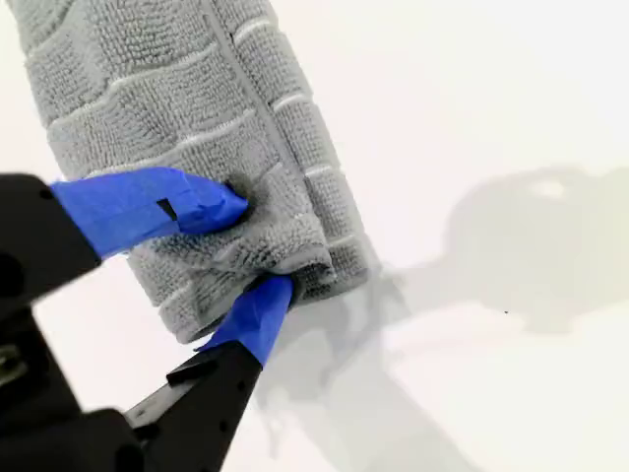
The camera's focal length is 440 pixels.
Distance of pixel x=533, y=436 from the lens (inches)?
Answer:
Approximately 6.8 in
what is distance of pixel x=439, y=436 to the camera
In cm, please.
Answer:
Approximately 18.5 cm
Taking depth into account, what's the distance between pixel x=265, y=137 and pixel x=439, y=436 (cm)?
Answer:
Approximately 14.2 cm
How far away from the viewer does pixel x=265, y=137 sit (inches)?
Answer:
Approximately 5.0 in
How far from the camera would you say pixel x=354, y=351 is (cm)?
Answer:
Approximately 18.3 cm
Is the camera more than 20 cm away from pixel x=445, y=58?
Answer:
No
